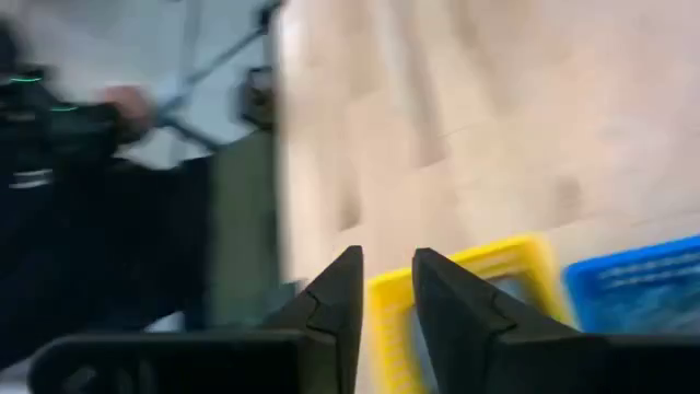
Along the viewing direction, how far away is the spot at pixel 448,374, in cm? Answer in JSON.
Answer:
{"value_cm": 7.9}
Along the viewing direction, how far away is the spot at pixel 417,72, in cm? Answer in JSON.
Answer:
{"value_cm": 33.6}
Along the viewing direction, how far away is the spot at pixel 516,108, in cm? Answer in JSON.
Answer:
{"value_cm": 27.3}
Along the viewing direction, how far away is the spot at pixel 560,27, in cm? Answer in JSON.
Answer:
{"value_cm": 27.0}
